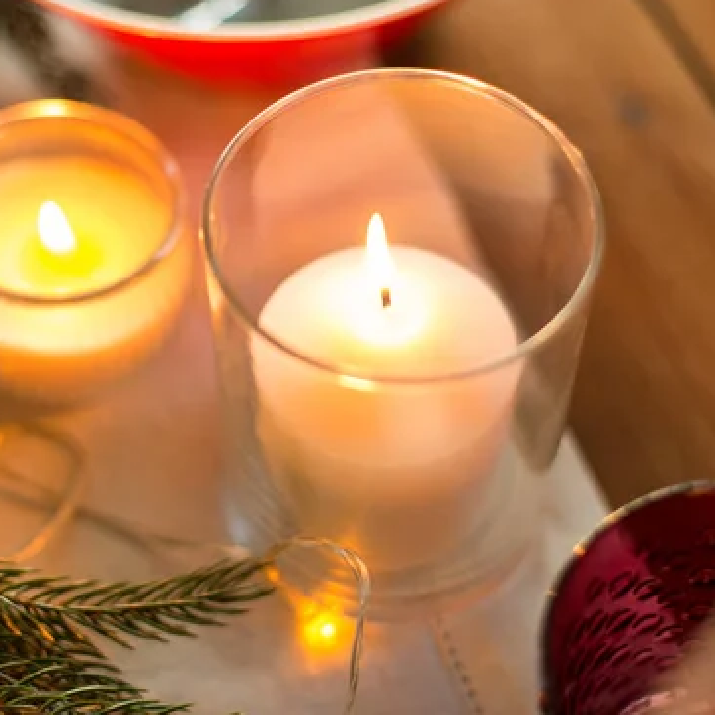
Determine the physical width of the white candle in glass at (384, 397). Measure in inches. 2.4
